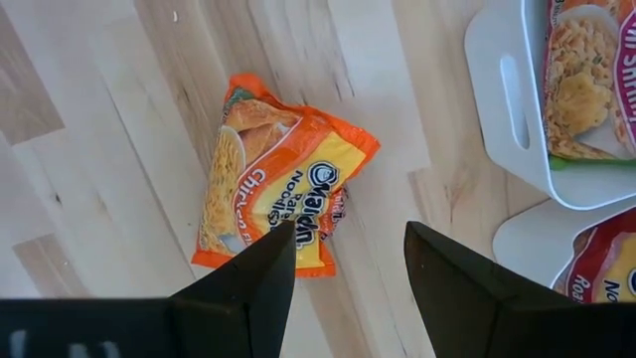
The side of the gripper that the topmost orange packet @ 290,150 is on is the left.
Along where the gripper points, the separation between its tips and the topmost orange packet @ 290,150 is 11.0 centimetres.
